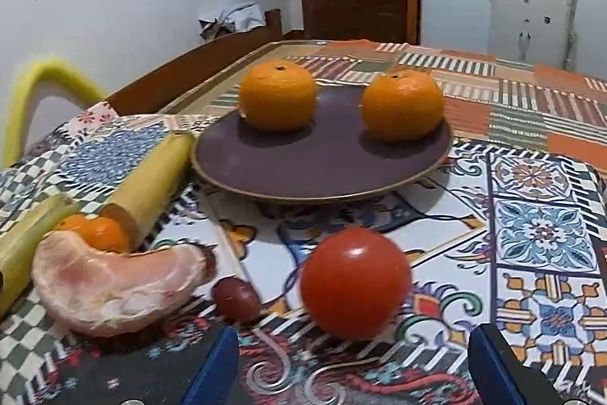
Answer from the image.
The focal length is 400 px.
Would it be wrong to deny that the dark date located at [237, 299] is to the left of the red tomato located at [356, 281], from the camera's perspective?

yes

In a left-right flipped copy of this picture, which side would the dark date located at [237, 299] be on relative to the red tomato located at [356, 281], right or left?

right

